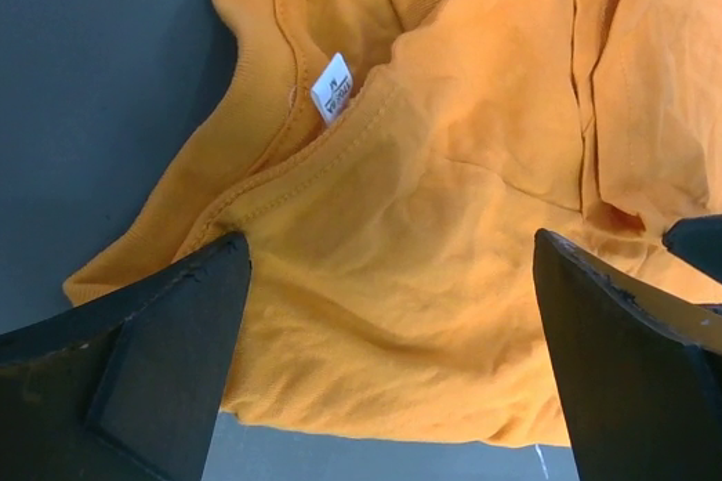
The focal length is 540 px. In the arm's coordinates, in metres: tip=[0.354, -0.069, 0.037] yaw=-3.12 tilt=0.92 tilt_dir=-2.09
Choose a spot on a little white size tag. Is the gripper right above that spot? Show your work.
Little white size tag: at (330, 91)
Spot straight below the gripper: (373, 241)
Offset right in the image ~ -0.010 m
Offset up in the image ~ 0.042 m
Image right, in the arm's axes = (cos(yaw), sin(yaw)) = (cos(-3.12), sin(-3.12)) = (-1.000, -0.022)
Image up, in the arm's axes = (-sin(yaw), cos(yaw)) = (0.022, -1.000)
Move = offset right * image right + offset up * image up = -0.010 * (-1.000, -0.022) + 0.042 * (0.022, -1.000) = (0.011, -0.042) m
Target = tip + move = (0.354, -0.069) + (0.011, -0.042) = (0.365, -0.111) m
Length of the move = sqrt(0.011**2 + (-0.042)**2) = 0.043 m
Lined up (within 0.02 m)? 0.043 >= 0.02, so no
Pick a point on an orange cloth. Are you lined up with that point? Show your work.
Orange cloth: at (573, 31)
Spot straight below the gripper: (373, 241)
Offset right in the image ~ 0.092 m
Offset up in the image ~ 0.067 m
Image right, in the arm's axes = (cos(yaw), sin(yaw)) = (cos(-3.12), sin(-3.12)) = (-1.000, -0.022)
Image up, in the arm's axes = (-sin(yaw), cos(yaw)) = (0.022, -1.000)
Move = offset right * image right + offset up * image up = 0.092 * (-1.000, -0.022) + 0.067 * (0.022, -1.000) = (-0.091, -0.069) m
Target = tip + move = (0.354, -0.069) + (-0.091, -0.069) = (0.263, -0.138) m
Length of the move = sqrt((-0.091)**2 + (-0.069)**2) = 0.114 m
Lined up (within 0.02 m)? 0.114 >= 0.02, so no
